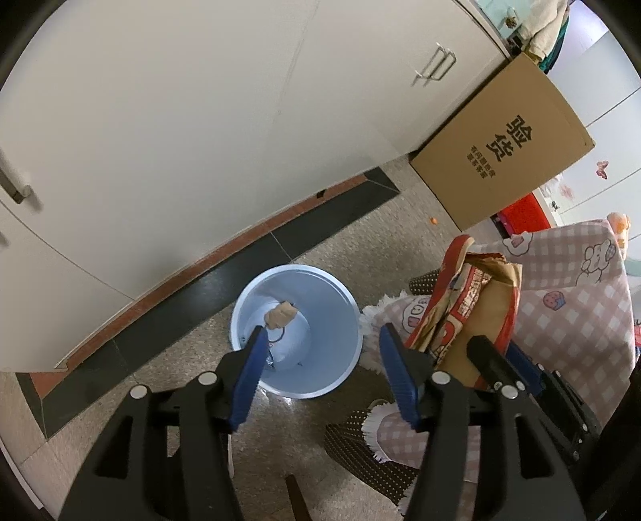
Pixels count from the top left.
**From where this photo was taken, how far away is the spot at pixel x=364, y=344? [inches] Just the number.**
18.6

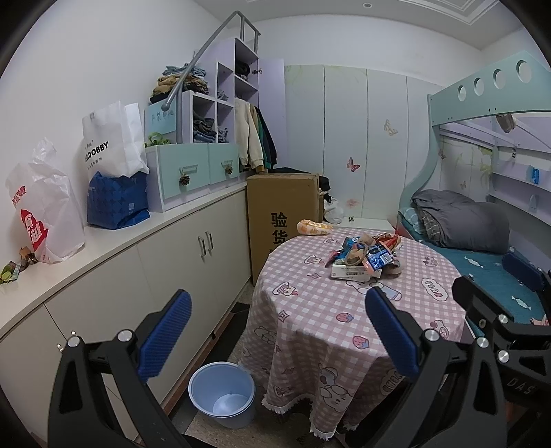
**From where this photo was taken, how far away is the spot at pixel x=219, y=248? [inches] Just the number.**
44.8

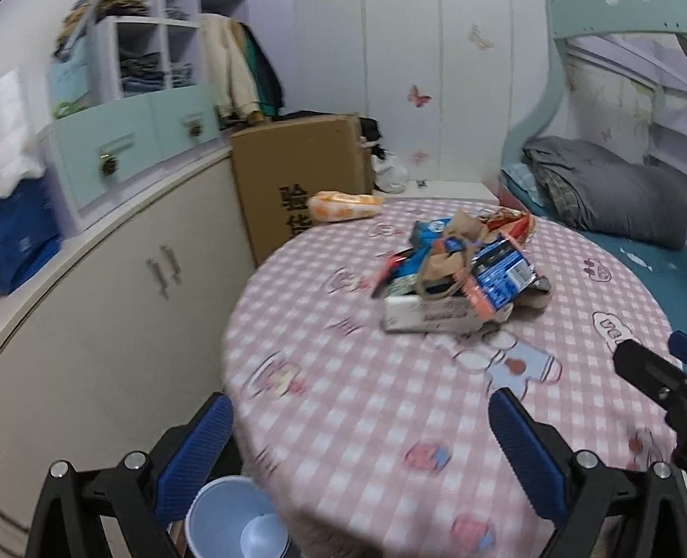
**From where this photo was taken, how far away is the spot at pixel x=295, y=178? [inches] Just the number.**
42.9

